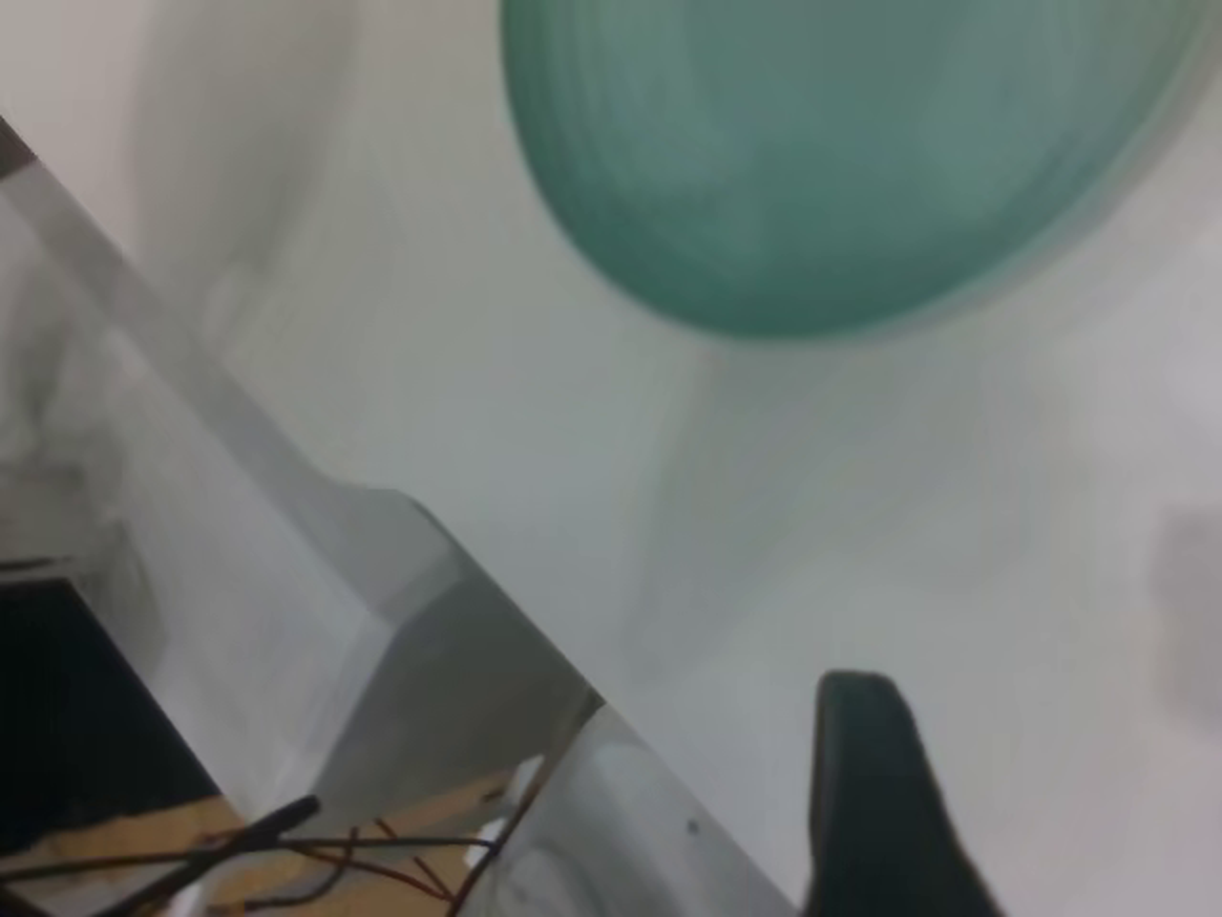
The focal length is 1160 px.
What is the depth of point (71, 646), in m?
1.126
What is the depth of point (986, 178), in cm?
29.4
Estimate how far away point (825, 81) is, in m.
0.316
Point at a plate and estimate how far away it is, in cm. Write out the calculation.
Location: (823, 153)
Endpoints: (529, 169), (1108, 169)
Apparent size = 1108 - 529 = 579 px
Real size ≈ 16.4 cm
Depth = focal length × real size / apparent size = 1160 × 16.4 / 579 = 32.9 cm
